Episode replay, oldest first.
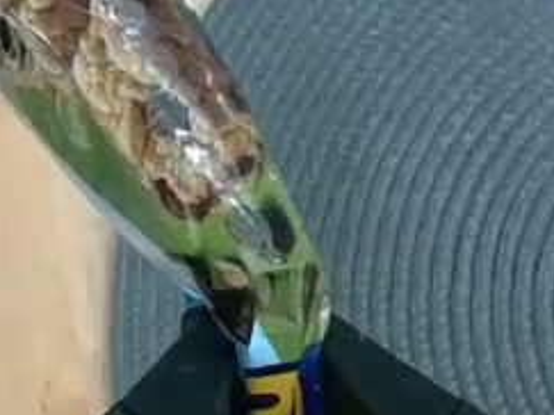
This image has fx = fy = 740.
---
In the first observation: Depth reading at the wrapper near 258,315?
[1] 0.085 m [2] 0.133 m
1
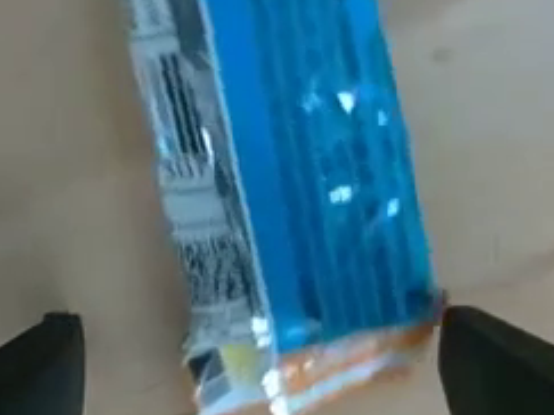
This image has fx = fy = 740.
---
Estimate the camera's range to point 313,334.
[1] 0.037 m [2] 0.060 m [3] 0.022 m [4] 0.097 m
4
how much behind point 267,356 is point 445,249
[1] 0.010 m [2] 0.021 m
2
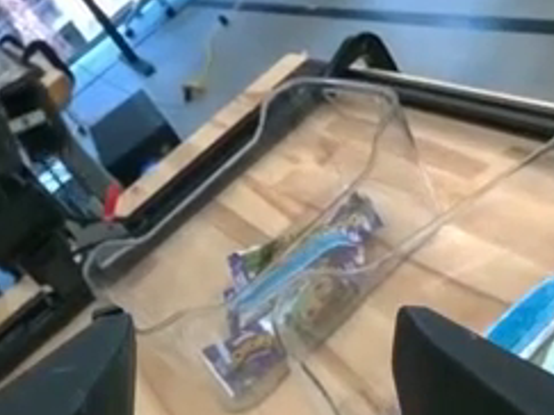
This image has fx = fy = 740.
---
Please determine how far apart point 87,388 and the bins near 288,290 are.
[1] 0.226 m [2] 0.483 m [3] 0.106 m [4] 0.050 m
2
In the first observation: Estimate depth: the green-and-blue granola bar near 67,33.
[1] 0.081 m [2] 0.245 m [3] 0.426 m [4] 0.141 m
1
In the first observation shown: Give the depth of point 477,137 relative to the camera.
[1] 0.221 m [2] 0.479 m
1
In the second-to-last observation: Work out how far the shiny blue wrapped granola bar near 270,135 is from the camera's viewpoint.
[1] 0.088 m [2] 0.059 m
1
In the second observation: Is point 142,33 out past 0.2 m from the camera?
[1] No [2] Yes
1
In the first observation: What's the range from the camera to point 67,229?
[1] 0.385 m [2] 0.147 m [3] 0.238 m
3
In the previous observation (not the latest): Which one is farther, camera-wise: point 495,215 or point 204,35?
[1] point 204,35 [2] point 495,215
2
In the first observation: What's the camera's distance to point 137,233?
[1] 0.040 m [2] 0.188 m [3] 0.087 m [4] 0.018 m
3
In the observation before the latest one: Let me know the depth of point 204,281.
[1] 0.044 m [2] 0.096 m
2
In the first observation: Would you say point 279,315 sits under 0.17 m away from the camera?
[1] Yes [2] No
1
